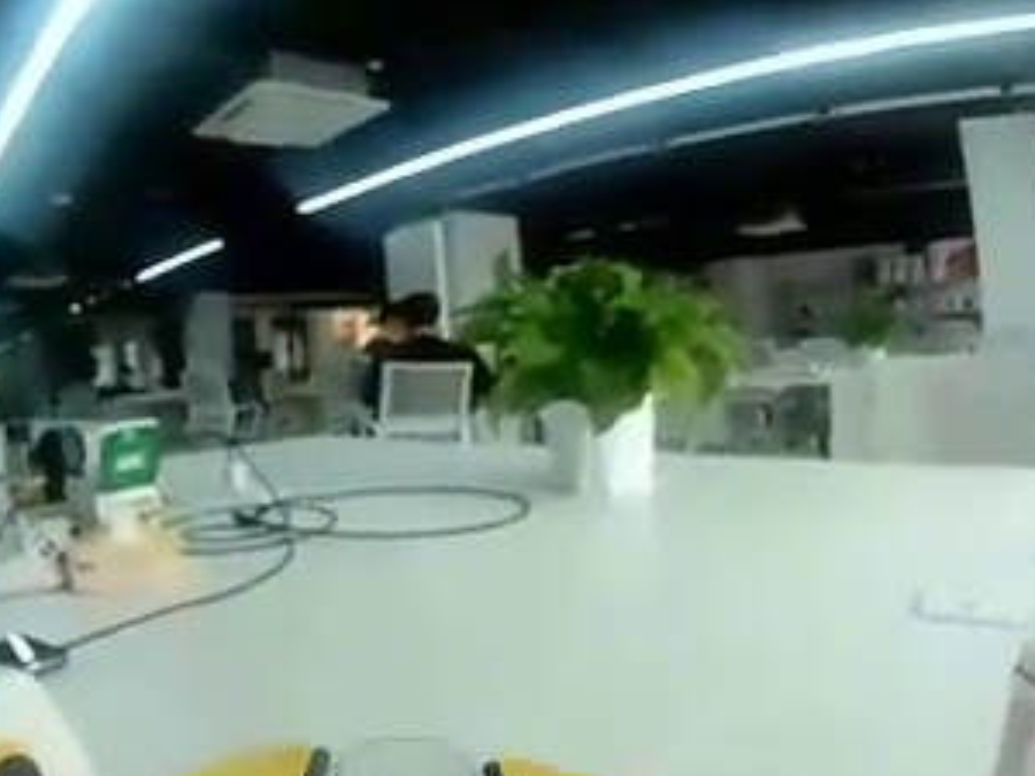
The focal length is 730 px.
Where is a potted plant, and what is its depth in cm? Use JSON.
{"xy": [595, 336], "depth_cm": 82.7}
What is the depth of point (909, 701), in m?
0.315
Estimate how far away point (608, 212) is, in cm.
478.1
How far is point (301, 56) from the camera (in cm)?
328.1
